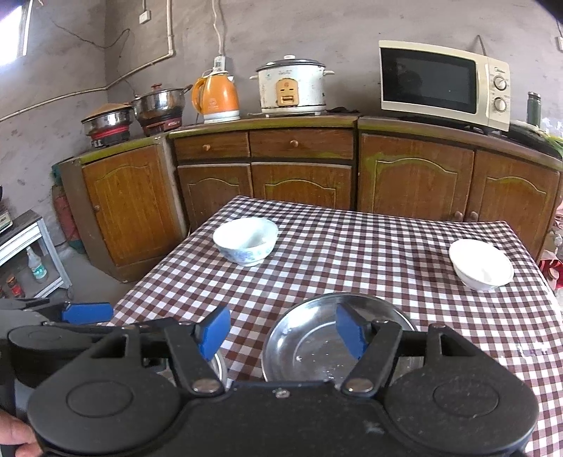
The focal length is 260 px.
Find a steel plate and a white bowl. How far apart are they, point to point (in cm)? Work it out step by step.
Steel plate: pixel (303, 346), depth ≈ 35.4 cm
White bowl: pixel (247, 240), depth ≈ 56.1 cm
Gap in the image plane ≈ 19.0 cm
Depth gap = 56.1 − 35.4 = 20.7 cm
Distance = √(gap in the image plane² + depth gap²) = √(19.0² + 20.7²) = 28.1 cm
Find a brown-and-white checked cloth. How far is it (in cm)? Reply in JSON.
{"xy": [396, 259], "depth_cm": 50.9}
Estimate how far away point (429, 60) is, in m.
0.562
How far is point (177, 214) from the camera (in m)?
1.161
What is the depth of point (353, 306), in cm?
38.8
